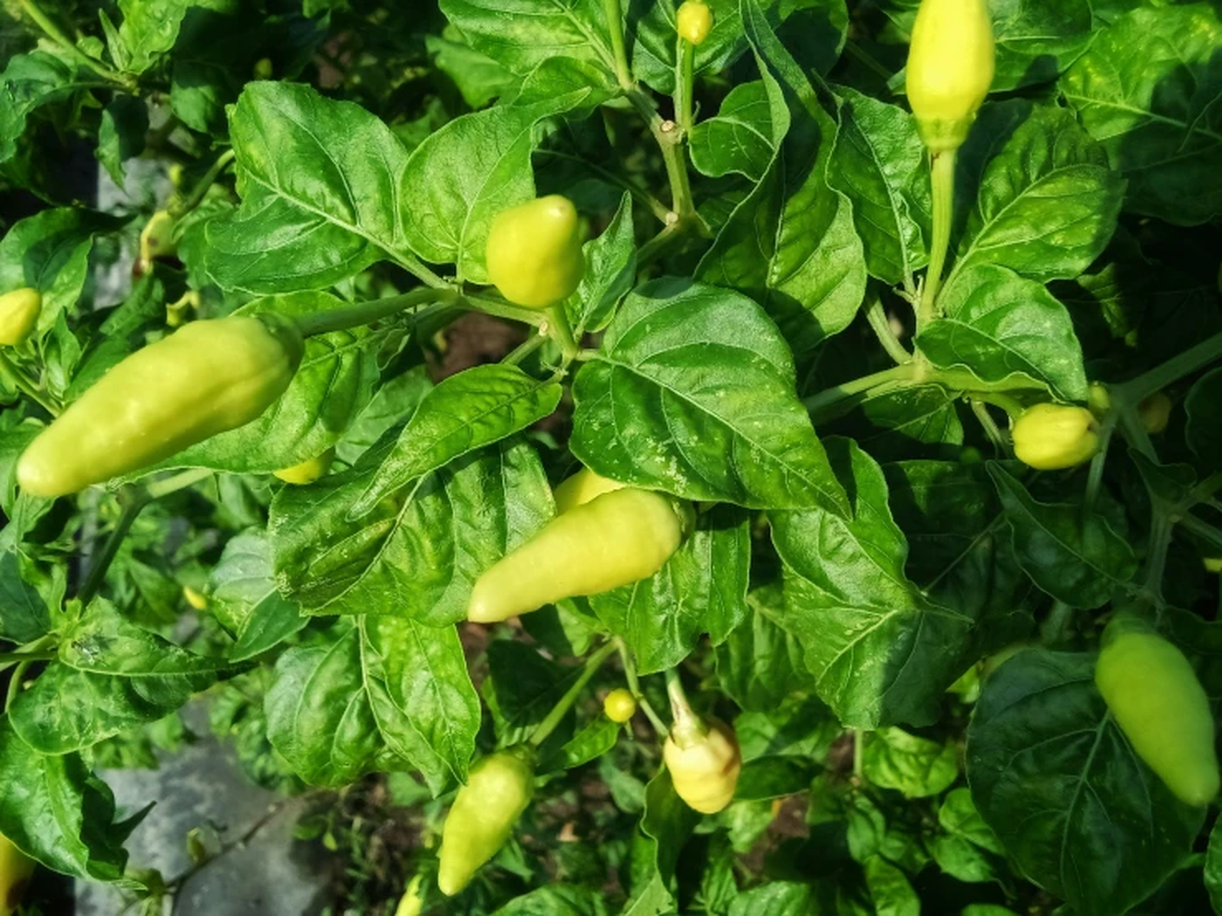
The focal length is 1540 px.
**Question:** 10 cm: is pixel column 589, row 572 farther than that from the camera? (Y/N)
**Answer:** Y

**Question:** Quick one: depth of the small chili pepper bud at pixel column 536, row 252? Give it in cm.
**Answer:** 24.4 cm

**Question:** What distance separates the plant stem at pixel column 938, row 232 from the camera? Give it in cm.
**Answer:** 28.9 cm

